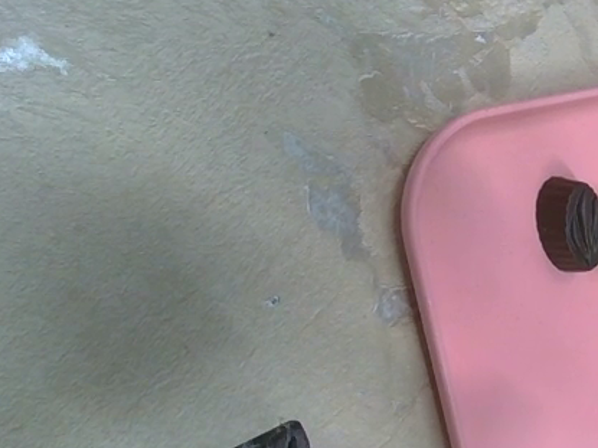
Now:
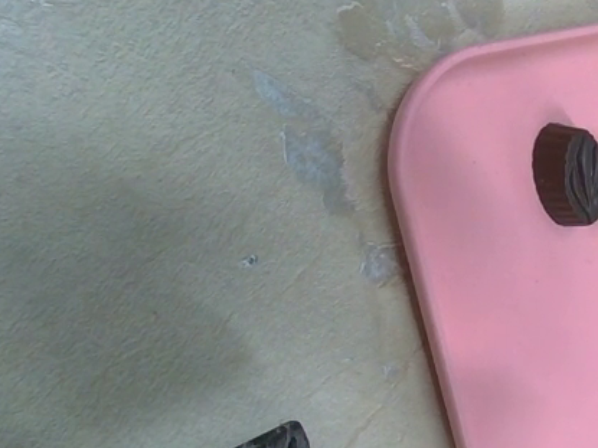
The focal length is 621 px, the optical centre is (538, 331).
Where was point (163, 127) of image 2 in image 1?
[202, 182]
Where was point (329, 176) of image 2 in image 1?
[347, 225]
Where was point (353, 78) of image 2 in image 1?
[372, 137]
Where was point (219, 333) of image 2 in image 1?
[242, 367]
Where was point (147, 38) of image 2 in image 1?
[192, 105]
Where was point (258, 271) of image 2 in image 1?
[280, 310]
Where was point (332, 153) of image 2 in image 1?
[350, 204]
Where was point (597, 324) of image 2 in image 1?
[597, 364]
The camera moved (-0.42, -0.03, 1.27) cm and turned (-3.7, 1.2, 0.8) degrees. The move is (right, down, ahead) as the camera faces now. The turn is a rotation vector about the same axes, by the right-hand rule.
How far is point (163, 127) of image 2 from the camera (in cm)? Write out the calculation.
Match in image 1: (202, 182)
Lens distortion: small
Corrected for the turn = (202, 182) rotated by (3.7, -1.2, -0.8) degrees = (176, 142)
Disparity in y = 142 − 127 = 15 px
Pixels from centre = 142 − 331 = -189 px
Depth = (focal length × move down − pixels from centre × move ahead) / disparity = (621 × (-0.03) − (-189) × 1.27) / 15 = (-18.63 − (-240.03)) / 15 = 221.4 / 15 = 14.8 cm
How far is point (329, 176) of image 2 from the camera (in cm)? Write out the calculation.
Match in image 1: (347, 225)
Lens distortion: small
Corrected for the turn = (347, 225) rotated by (3.7, -1.2, -0.8) degrees = (328, 185)
Disparity in y = 185 − 176 = 9 px, too small to triangulate
Estimated depth ≈ 16.6 cm
